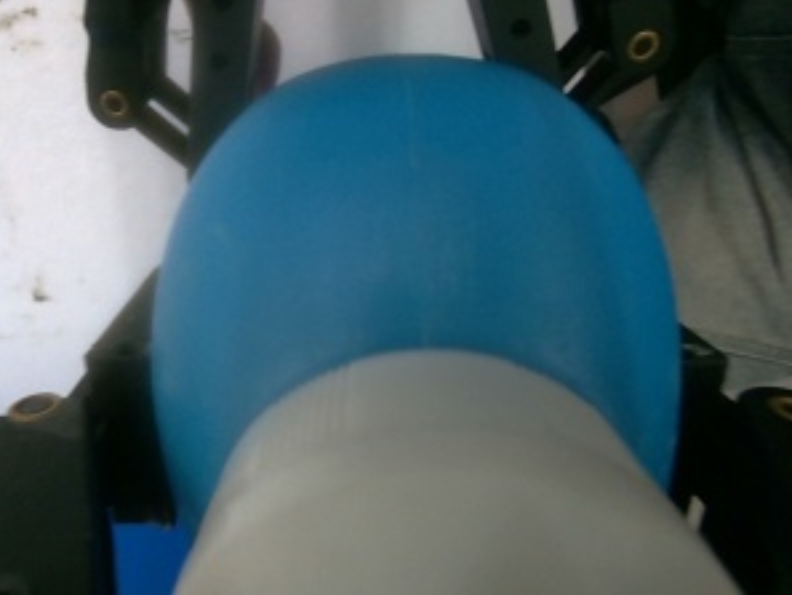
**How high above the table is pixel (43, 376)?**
around 0.0 cm

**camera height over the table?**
around 25.6 cm

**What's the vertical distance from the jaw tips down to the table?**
around 15.1 cm

